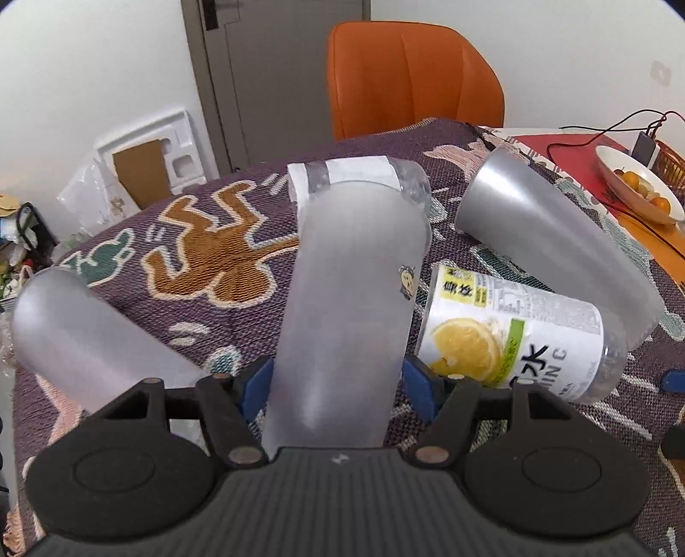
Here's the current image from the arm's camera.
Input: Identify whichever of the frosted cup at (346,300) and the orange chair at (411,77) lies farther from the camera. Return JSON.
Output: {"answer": "orange chair"}
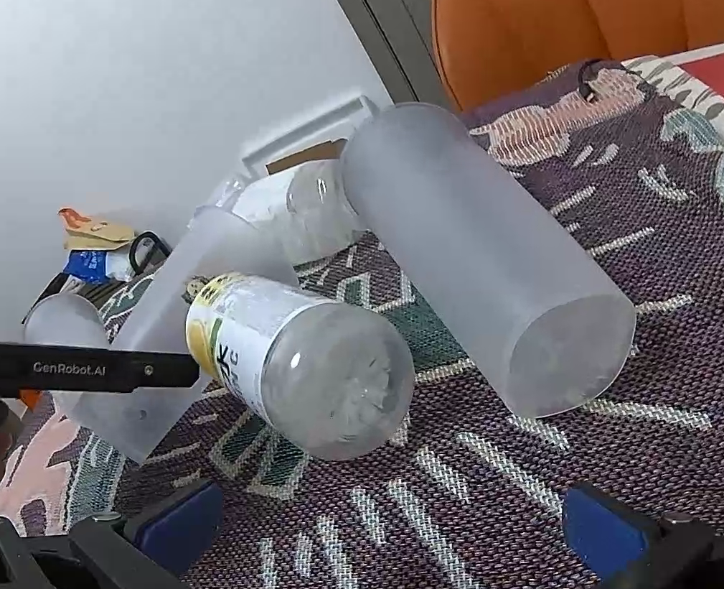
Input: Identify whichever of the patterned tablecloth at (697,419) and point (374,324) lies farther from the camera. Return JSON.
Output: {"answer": "point (374,324)"}
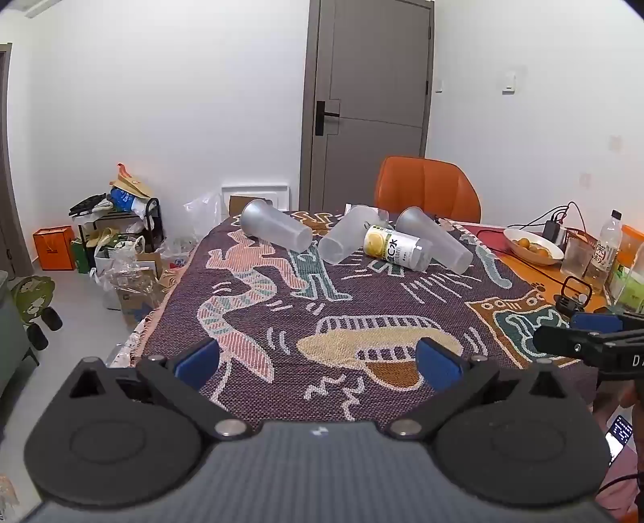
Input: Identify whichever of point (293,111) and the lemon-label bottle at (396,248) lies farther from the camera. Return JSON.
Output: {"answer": "point (293,111)"}
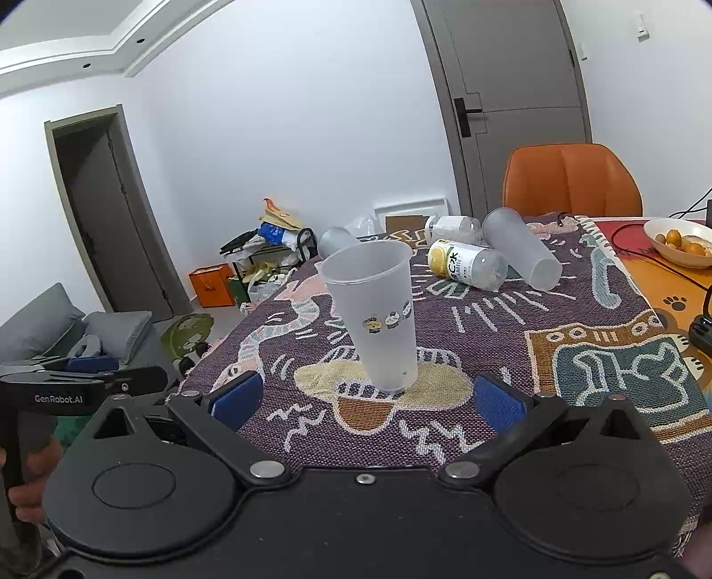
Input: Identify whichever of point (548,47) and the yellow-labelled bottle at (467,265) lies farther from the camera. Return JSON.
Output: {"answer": "point (548,47)"}
